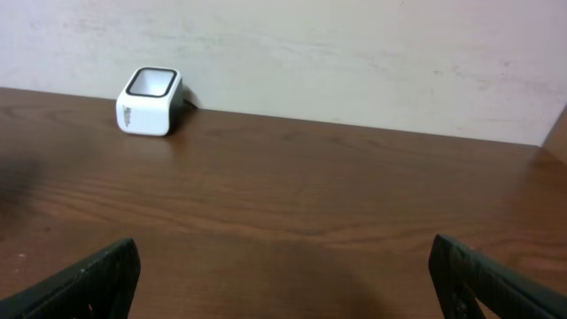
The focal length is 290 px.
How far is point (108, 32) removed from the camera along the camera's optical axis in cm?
54.2

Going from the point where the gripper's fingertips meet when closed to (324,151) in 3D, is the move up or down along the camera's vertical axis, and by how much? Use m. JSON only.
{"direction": "up", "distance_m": 0.047}

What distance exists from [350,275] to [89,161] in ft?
1.24

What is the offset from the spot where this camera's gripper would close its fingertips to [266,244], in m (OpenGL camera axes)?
(-0.015, -0.056, -0.211)

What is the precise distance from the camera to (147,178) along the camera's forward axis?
385 millimetres

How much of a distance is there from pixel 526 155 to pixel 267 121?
1.633ft

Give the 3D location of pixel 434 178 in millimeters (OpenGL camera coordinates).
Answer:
(239, -31, -444)

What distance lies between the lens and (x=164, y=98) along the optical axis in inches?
18.21

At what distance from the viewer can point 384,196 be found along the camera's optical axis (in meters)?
0.40

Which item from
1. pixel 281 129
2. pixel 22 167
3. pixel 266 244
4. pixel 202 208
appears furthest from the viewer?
pixel 281 129

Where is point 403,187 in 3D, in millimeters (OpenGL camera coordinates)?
(178, -42, -416)

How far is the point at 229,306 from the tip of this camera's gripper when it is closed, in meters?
0.18

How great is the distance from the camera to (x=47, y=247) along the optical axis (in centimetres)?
27.9

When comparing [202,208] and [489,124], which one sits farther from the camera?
[489,124]

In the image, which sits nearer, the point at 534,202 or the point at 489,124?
the point at 534,202

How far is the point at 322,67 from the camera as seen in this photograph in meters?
0.55

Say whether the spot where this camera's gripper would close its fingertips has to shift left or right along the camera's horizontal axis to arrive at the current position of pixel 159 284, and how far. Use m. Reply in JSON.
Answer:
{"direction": "left", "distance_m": 0.108}

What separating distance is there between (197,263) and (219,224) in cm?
5.5

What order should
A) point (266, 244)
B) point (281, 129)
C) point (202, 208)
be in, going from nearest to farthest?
1. point (266, 244)
2. point (202, 208)
3. point (281, 129)

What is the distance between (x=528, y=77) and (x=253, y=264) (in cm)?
60.2

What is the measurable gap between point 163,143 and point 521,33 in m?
0.64

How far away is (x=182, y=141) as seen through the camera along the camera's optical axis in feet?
1.57

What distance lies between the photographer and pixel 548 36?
1.626ft

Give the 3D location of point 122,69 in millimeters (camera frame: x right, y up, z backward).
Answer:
(-319, 179, -576)

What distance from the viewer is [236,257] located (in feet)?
0.94

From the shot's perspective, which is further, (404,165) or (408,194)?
(404,165)

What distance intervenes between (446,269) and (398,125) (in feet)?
1.80
